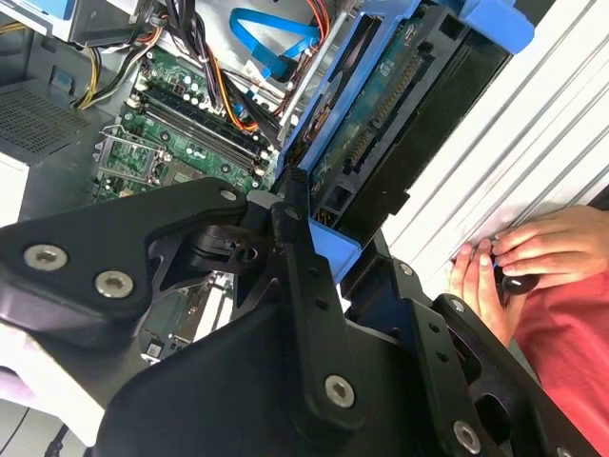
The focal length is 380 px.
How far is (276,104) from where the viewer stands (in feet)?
1.185

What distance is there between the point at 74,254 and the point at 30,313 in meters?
0.012

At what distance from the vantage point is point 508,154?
0.445 meters

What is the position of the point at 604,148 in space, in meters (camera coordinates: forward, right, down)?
(0.436, 0.353, -0.091)

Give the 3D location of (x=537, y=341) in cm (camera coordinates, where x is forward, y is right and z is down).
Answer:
(68.3, 42.8, 21.2)

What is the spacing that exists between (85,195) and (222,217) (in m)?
0.430

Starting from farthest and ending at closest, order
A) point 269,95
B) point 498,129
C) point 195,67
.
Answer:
point 498,129 → point 195,67 → point 269,95

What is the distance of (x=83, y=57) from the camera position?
1.296ft

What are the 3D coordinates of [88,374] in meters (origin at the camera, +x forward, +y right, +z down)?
(0.063, -0.036, 0.025)

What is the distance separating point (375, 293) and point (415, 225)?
0.390 meters

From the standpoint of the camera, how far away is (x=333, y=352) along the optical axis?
7.2 centimetres

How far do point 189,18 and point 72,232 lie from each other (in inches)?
11.23

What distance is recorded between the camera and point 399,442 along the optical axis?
0.069m

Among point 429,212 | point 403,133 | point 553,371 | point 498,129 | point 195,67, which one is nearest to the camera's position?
point 403,133

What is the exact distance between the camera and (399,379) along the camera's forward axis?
0.274 feet

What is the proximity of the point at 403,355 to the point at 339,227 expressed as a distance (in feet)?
0.171

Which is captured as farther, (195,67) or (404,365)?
(195,67)

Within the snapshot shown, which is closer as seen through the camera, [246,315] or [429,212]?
[246,315]

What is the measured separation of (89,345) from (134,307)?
0.010 m

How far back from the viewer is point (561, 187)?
46.2cm

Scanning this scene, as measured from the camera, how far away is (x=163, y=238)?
89 mm

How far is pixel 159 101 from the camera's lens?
1.262 ft
